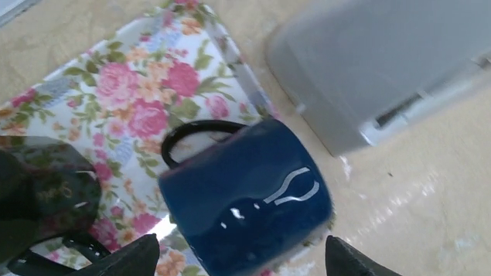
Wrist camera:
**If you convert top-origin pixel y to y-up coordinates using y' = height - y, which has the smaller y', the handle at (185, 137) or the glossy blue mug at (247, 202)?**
The glossy blue mug.

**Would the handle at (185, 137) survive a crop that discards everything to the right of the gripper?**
Yes.

